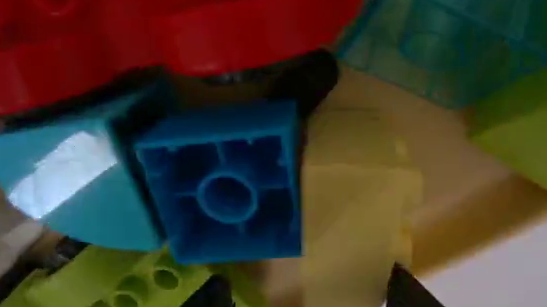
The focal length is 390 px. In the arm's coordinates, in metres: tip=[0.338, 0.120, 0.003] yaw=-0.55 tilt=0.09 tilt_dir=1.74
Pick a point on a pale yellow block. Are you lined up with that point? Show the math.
Pale yellow block: pixel (350, 217)
Going straight down, the gripper lands at: (310, 291)
Error right in the image ≈ 0.009 m
Error up in the image ≈ 0.024 m
Image right, in the arm's axes = (cos(yaw), sin(yaw)) = (cos(-0.55), sin(-0.55)) = (0.853, -0.523)
Image up, in the arm's axes = (-sin(yaw), cos(yaw)) = (0.523, 0.853)
Move = error right × image right + error up × image up = 0.009 × (0.853, -0.523) + 0.024 × (0.523, 0.853) = (0.020, 0.016) m
Target = tip + move = (0.338, 0.120) + (0.020, 0.016) = (0.358, 0.136) m
Length of the move = √(0.020² + 0.016²) = 0.026 m
Lined up (within 0.02 m)? 0.026 ≥ 0.02, so no
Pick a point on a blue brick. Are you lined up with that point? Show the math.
Blue brick: pixel (221, 185)
Going straight down, the gripper lands at: (310, 291)
Error right in the image ≈ -0.019 m
Error up in the image ≈ 0.028 m
Image right, in the arm's axes = (cos(yaw), sin(yaw)) = (cos(-0.55), sin(-0.55)) = (0.853, -0.523)
Image up, in the arm's axes = (-sin(yaw), cos(yaw)) = (0.523, 0.853)
Move = error right × image right + error up × image up = -0.019 × (0.853, -0.523) + 0.028 × (0.523, 0.853) = (-0.002, 0.034) m
Target = tip + move = (0.338, 0.120) + (-0.002, 0.034) = (0.336, 0.154) m
Length of the move = √((-0.002)² + 0.034²) = 0.034 m
Lined up (within 0.02 m)? 0.034 ≥ 0.02, so no
